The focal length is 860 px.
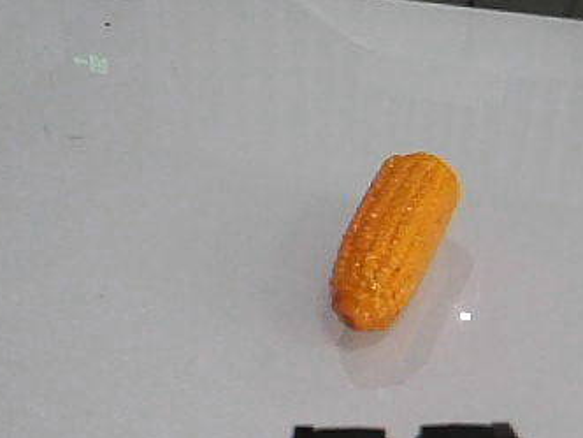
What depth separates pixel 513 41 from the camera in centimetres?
78.2

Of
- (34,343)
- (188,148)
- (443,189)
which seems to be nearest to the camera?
(34,343)

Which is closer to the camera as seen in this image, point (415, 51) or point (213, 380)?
point (213, 380)

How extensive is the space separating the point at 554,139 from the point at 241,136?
0.218 metres

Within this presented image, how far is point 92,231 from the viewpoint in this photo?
0.466 metres

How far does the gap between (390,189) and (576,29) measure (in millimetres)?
481

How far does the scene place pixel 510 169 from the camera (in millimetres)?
551

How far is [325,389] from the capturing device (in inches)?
14.24

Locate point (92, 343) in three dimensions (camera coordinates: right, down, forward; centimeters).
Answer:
(-8.5, 5.4, 38.4)

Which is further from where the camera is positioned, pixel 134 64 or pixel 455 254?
pixel 134 64

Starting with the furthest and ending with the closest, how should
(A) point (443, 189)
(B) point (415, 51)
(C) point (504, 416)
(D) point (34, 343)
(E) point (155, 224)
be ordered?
(B) point (415, 51), (E) point (155, 224), (A) point (443, 189), (D) point (34, 343), (C) point (504, 416)

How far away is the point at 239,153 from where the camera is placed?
553 millimetres

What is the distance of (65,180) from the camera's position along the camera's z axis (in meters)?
0.513

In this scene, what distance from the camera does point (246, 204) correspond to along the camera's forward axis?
0.497m

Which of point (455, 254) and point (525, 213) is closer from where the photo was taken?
point (455, 254)

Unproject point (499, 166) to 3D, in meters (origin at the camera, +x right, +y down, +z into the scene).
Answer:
(0.136, -0.035, 0.555)

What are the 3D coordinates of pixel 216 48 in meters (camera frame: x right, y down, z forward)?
(-0.059, -0.137, 0.716)

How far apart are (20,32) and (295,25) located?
22.5 cm

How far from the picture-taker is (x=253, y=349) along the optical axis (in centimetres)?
38.4

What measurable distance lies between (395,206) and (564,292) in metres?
0.099

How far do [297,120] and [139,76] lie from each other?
0.129 meters

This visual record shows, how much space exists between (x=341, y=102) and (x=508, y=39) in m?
0.235

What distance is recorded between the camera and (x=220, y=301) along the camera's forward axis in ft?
1.360
